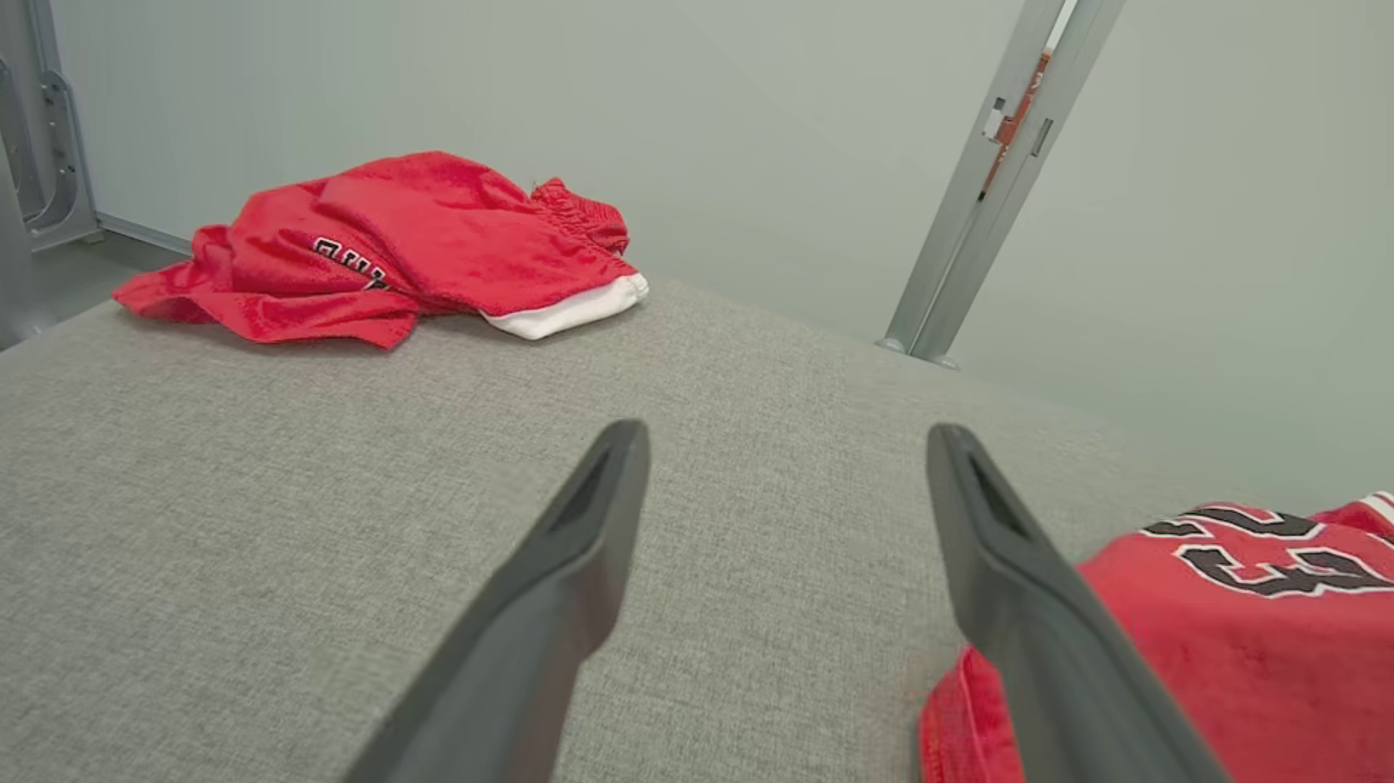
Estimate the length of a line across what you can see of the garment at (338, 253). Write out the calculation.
Actual size: about 24.3 cm
Opposite edges: (170, 265), (626, 235)
Size in pixels = sqrt((626 - 170)^2 + (265 - 235)^2) = 457 px
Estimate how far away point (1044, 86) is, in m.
0.628
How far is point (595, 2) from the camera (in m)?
0.643
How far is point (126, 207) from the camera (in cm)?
82.1
